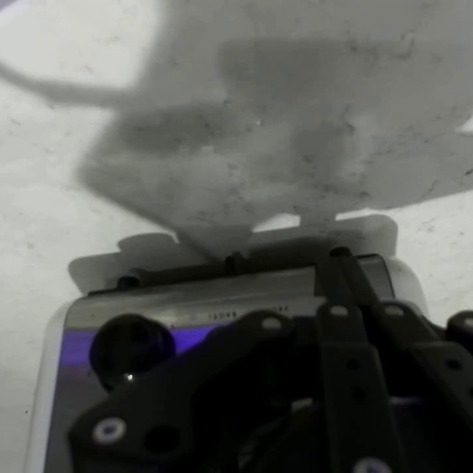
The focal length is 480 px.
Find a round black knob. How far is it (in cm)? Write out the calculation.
Location: (130, 351)
Edge pixels: (91, 366), (163, 325)
Size in the image = √((163 − 91)² + (366 − 325)²) = 83 px
Actual size ≈ 2.7 cm
Depth = focal length × actual size ÷ size in the image = 480 × 2.7 ÷ 83 = 15.6 cm
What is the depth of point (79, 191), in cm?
18.3
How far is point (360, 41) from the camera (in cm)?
13.8
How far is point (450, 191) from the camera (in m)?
0.201
